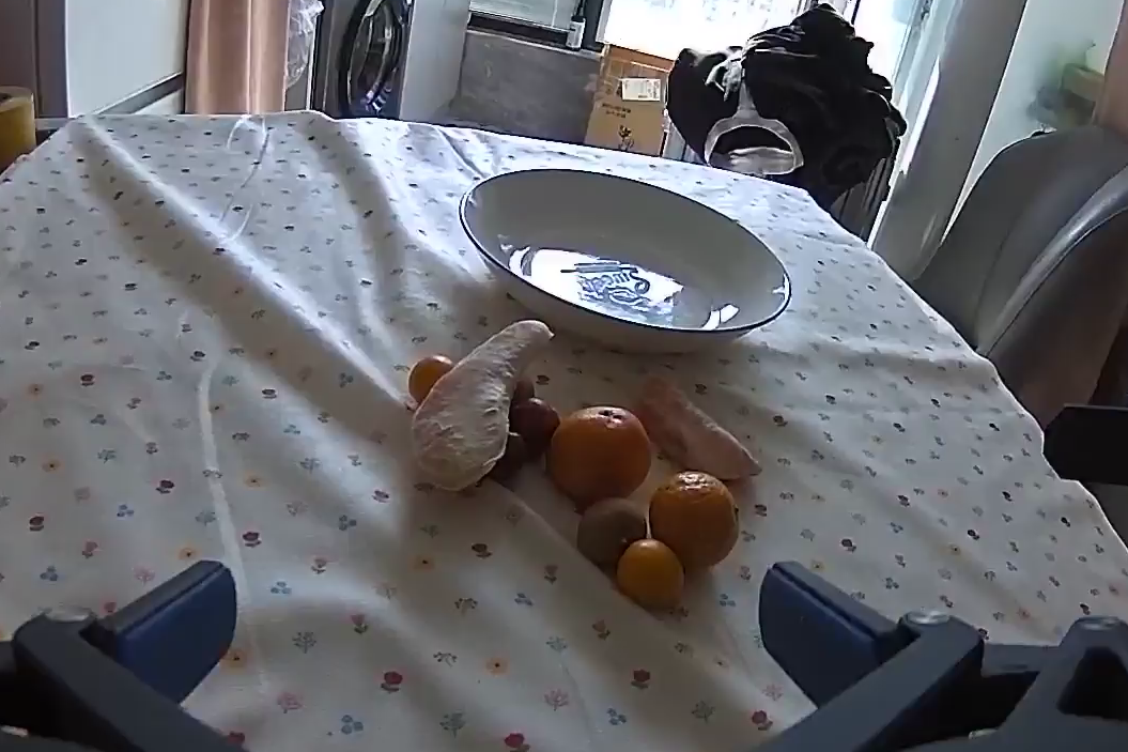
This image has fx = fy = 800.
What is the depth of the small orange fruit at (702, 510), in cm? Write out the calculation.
True size ~ 3.2 cm
Edge pixels: (668, 545), (726, 487)
Size in pixels = sqrt((726 - 668)**2 + (545 - 487)**2) = 82 px
Depth = focal length * true size / size in pixels = 800 * 3.2 / 82 = 31.2 cm
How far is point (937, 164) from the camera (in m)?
1.313
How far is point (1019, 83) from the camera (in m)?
1.182
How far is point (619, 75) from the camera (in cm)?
255.5
